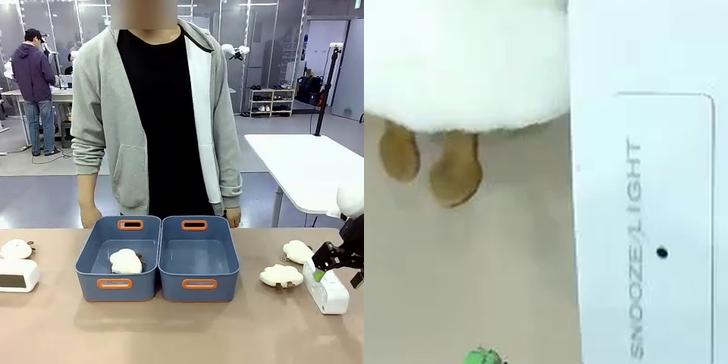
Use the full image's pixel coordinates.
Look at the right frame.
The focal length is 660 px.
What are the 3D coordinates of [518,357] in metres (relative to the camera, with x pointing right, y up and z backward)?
(-0.011, -0.065, -0.241)

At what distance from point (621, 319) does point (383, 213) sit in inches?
5.46

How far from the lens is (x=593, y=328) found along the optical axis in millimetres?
144

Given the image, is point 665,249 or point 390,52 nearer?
point 665,249

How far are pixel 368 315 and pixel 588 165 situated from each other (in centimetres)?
16.5

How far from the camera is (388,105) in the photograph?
20.1cm

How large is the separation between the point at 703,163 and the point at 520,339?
0.135 meters

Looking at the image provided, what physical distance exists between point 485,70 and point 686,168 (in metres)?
0.075

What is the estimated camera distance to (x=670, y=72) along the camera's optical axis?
0.413 feet

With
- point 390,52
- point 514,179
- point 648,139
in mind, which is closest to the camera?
point 648,139

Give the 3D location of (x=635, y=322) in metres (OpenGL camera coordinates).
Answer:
(0.019, -0.030, -0.139)

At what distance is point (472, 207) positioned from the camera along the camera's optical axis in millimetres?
235

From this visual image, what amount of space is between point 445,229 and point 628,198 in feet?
0.400

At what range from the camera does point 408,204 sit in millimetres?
247

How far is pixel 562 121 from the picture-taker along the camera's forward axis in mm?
215

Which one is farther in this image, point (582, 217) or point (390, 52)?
point (390, 52)

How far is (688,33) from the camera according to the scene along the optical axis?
4.85 inches

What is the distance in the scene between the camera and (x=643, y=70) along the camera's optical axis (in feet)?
0.422

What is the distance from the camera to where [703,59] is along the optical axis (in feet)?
0.402

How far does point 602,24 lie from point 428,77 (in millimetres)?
72

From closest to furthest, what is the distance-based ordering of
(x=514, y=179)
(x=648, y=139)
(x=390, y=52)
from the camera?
(x=648, y=139)
(x=390, y=52)
(x=514, y=179)

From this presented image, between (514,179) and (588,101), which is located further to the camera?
(514,179)

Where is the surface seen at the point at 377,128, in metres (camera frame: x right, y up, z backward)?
(-0.064, 0.020, -0.246)
